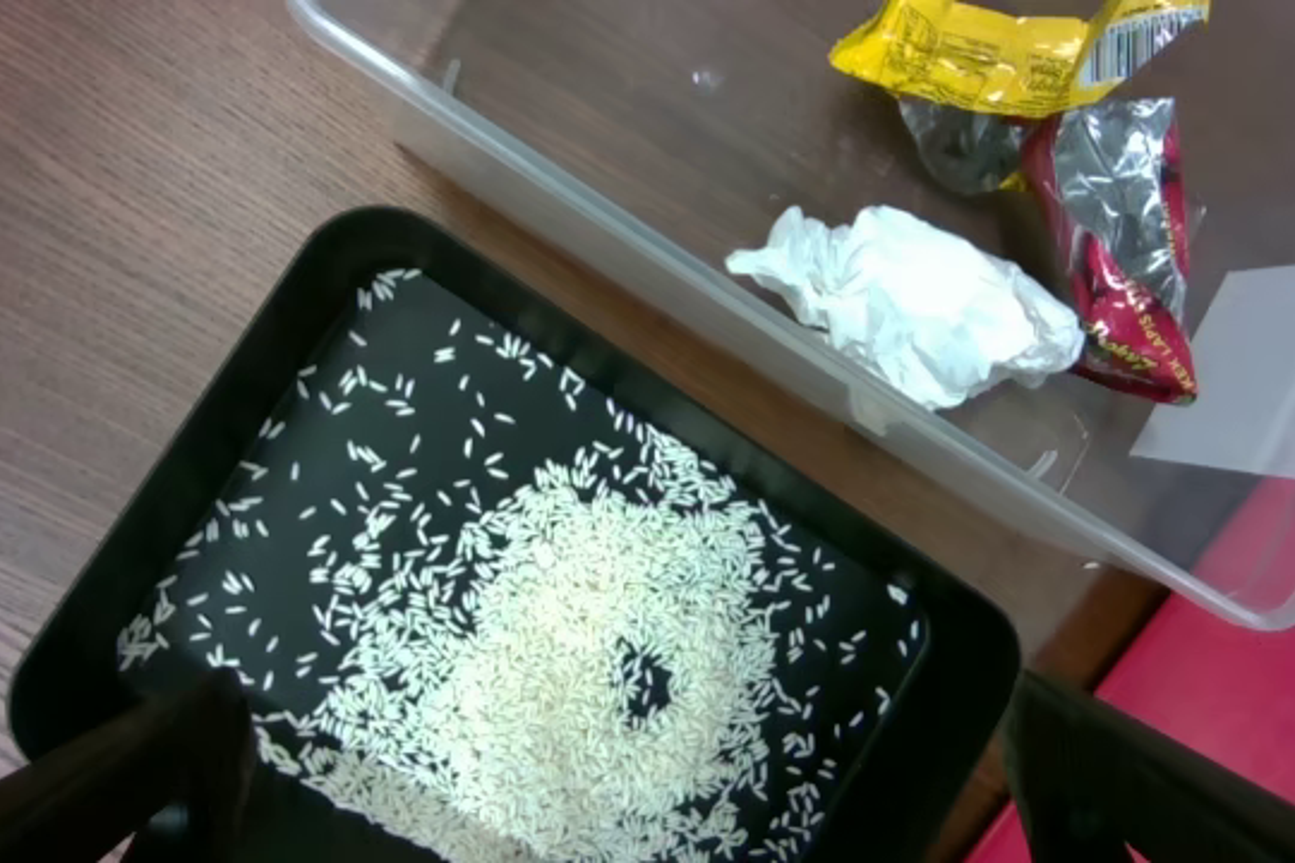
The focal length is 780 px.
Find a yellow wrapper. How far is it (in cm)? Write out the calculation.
Position in the image: (960, 56)
Edges: (830, 58), (1149, 58)
Apparent size = 1149 - 830 = 319 px
Physical size ≈ 9.4 cm
Depth = focal length × physical size / apparent size = 780 × 9.4 / 319 = 23.0 cm
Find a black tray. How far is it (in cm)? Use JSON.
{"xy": [950, 679], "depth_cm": 28.9}
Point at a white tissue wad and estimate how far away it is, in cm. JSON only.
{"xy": [934, 312], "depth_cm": 25.4}
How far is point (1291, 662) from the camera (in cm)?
33.2
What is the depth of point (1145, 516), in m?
0.32
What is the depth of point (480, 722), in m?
0.27
